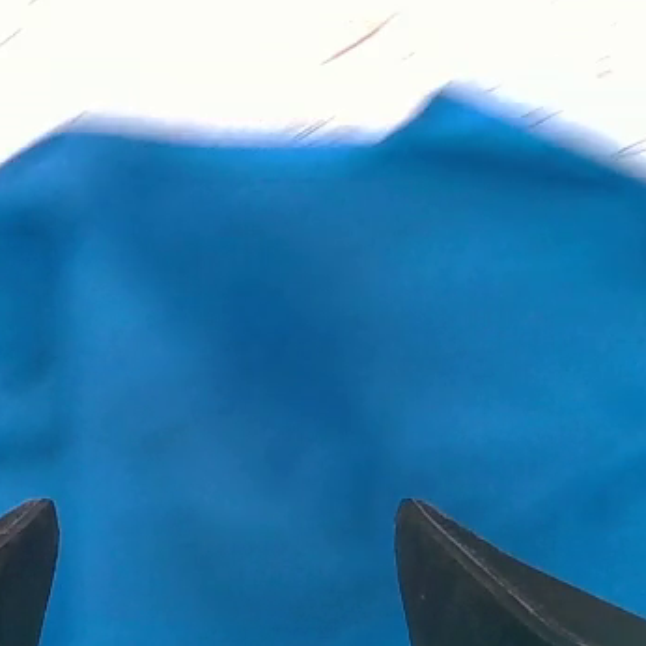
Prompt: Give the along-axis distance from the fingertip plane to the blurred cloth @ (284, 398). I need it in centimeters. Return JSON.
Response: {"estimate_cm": 7.6}

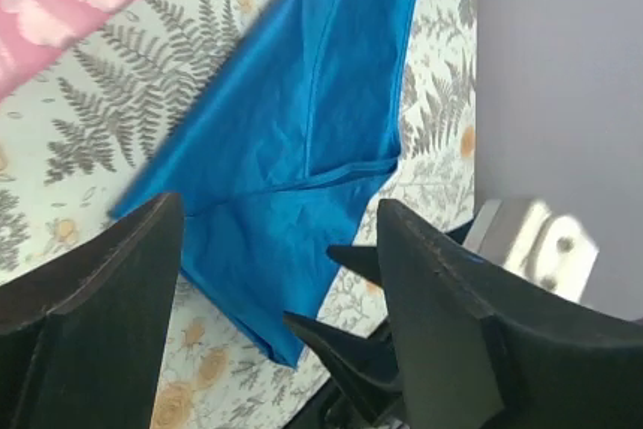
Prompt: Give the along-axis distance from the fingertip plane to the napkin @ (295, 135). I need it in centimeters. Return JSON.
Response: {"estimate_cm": 20.1}

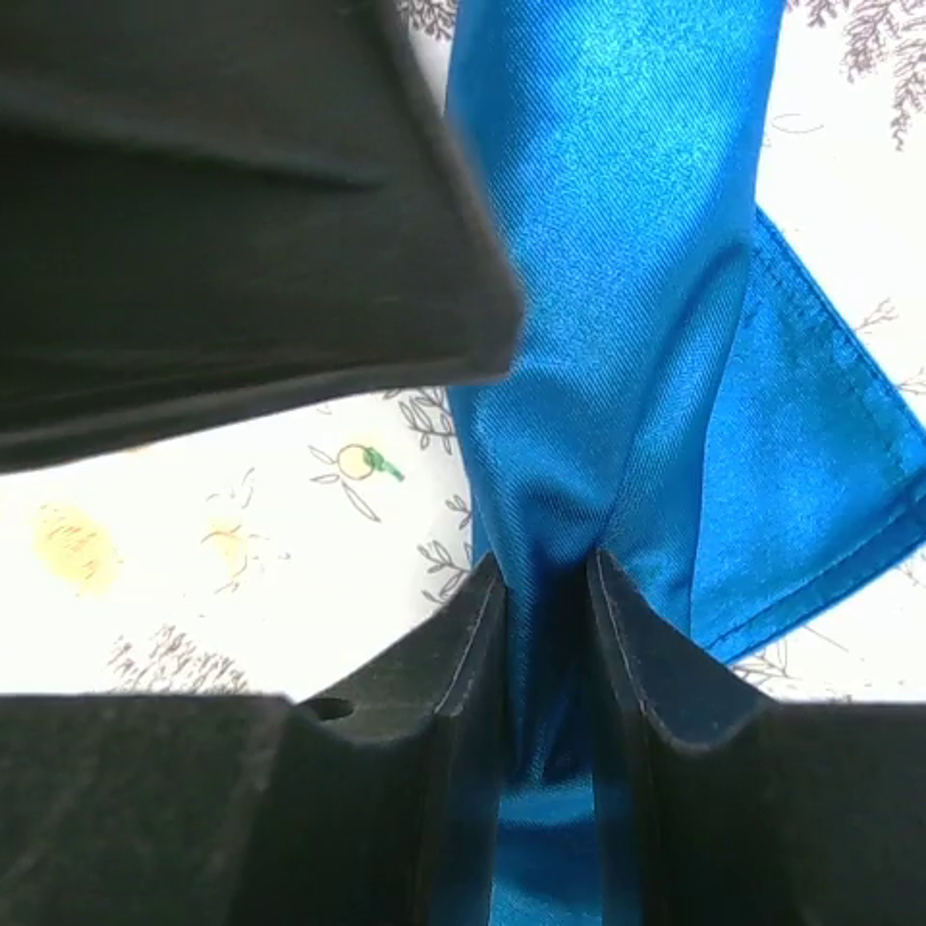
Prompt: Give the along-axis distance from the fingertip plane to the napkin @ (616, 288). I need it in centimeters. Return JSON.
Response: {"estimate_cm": 2.2}

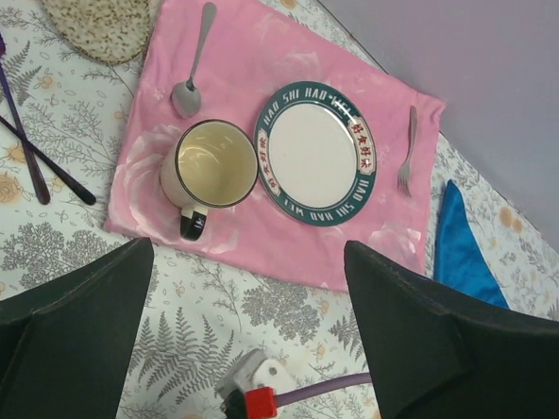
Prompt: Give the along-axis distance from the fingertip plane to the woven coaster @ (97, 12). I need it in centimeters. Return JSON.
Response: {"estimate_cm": 34.9}

